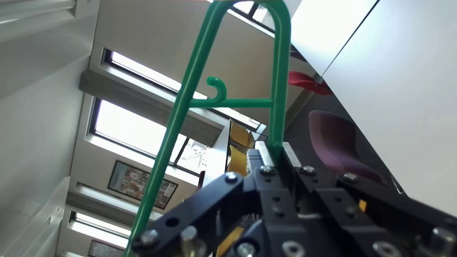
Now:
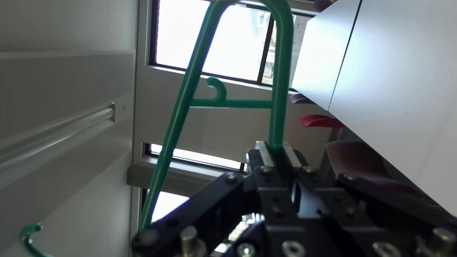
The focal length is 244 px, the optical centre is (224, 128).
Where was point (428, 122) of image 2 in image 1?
[440, 134]
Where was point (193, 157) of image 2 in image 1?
[158, 79]
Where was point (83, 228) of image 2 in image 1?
[22, 127]
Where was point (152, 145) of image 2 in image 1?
[115, 54]
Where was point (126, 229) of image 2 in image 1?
[72, 135]
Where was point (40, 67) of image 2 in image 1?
out of view
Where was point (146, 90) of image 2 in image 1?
out of view
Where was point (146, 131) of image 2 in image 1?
[109, 36]
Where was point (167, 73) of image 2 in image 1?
out of view
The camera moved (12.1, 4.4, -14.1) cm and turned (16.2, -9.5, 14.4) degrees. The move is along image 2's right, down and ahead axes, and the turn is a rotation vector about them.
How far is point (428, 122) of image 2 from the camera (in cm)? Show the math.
In image 1: (440, 134)
Lens distortion: small
Without the rotation = (440, 134) rotated by (-16.2, 9.5, -14.4) degrees = (533, 140)
Parallax in x = 533 − 428 = 105 px
Pixels from centre = 533 − 224 = 309 px
Depth = (focal length × move right − pixels from centre × move ahead) / parallax = (244 × 12.1 − 309 × (-14.1)) / 105 = (2952.4 − (-4356.9)) / 105 = 7309.3 / 105 = 69.6 cm
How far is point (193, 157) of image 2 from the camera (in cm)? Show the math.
In image 1: (158, 79)
Lens distortion: small
Without the rotation = (158, 79) rotated by (-16.2, 9.5, -14.4) degrees = (199, 161)
Parallax in x = 199 − 193 = 6 px, too small to triangulate
Depth ≈ 409.0 cm
